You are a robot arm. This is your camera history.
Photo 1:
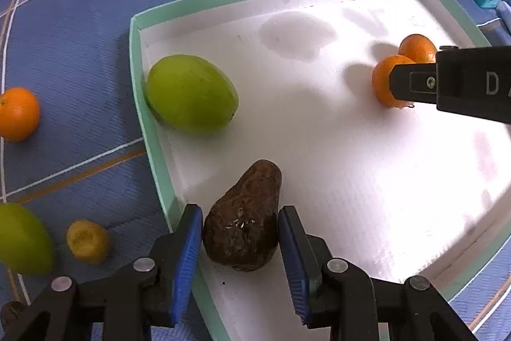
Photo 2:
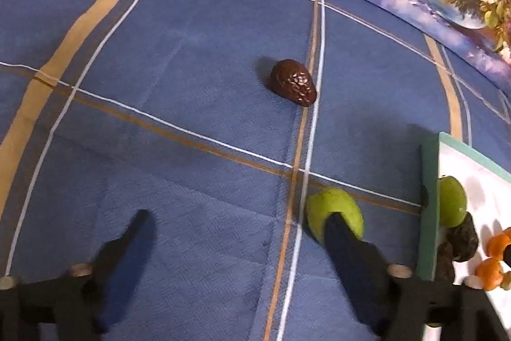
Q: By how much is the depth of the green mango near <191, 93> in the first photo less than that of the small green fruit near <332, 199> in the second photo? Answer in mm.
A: 41mm
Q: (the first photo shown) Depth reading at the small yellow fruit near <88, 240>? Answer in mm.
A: roughly 117mm
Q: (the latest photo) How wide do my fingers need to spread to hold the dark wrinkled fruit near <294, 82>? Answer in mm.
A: roughly 42mm
